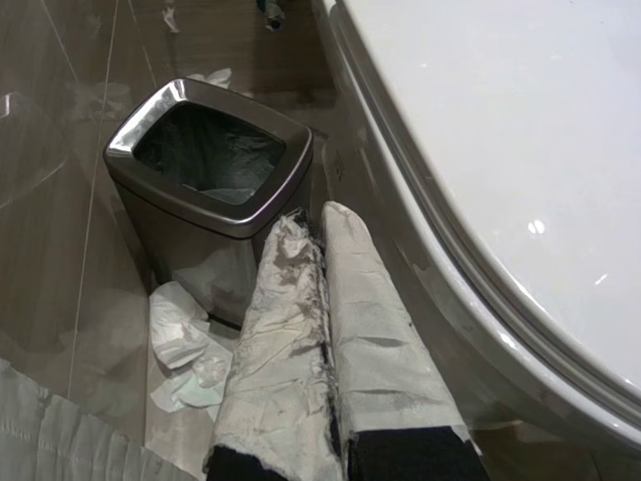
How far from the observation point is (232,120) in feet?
2.328

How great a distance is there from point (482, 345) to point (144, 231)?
49.1 cm

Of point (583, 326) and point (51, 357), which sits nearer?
point (583, 326)

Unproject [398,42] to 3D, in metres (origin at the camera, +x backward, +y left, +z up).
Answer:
(-0.510, -0.071, 0.183)

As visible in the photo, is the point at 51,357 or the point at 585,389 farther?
the point at 51,357

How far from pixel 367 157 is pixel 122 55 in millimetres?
563

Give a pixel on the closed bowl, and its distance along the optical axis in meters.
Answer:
(558, 159), 0.441 meters

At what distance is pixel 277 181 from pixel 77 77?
27.9cm

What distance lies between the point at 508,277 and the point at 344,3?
1.074 feet

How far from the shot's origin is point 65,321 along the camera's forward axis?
525 millimetres

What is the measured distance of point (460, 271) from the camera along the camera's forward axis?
425 mm

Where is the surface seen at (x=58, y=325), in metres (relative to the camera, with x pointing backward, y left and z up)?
(-0.505, 0.260, -0.084)

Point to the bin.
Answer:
(207, 183)

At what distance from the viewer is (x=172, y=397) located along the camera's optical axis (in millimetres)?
788

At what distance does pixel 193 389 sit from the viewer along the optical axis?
0.790 meters

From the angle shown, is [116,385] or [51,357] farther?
[116,385]

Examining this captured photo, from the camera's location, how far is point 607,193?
42.6 cm

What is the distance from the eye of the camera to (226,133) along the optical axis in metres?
0.731

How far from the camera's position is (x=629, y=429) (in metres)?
0.371
